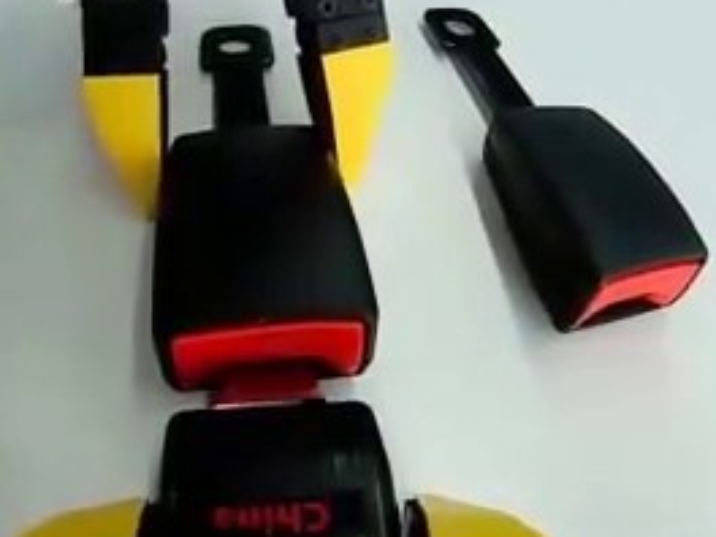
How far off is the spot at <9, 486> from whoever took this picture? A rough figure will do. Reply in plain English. I'd estimate 115 millimeters.
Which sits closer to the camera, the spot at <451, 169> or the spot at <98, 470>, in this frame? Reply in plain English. The closer one is the spot at <98, 470>.
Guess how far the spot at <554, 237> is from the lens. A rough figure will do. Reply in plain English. 155 millimeters.
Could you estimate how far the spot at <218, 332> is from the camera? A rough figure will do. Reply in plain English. Approximately 119 millimeters.
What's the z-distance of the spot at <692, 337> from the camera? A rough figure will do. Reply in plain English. Around 170 millimeters.
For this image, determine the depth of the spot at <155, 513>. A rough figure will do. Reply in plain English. Close to 103 millimeters.
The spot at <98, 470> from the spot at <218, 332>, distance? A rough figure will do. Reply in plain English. Approximately 48 millimeters.
